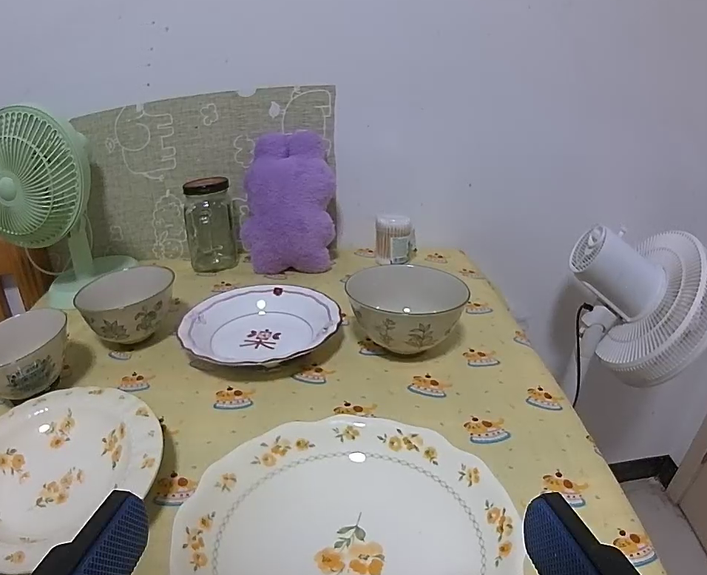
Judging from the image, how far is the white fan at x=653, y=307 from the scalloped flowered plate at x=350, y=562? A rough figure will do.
636 mm
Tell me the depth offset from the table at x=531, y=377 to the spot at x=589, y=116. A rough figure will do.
271 mm more distance.
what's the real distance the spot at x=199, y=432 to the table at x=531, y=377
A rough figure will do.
Straight line: 329 mm.
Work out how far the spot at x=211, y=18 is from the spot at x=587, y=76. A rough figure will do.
Roughly 636 mm.
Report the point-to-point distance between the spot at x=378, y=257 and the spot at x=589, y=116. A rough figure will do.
My estimate is 476 mm.
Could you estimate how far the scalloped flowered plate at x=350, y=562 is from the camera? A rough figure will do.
I'd say 244 mm.
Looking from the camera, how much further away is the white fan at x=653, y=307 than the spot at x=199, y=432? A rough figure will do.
Depth difference is 262 mm.
